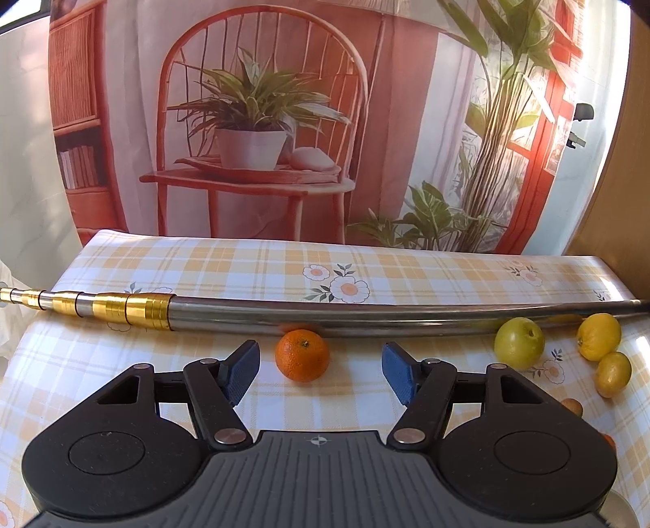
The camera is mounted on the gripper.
As for the long metal pole near (325, 314) and the small orange near (302, 355), the farther away is the long metal pole.
Comparing the green apple near (519, 342) with the table near (244, 263), the nearer to the camera is the green apple.
The real width of the small orange near (302, 355) is roughly 3.8 cm.
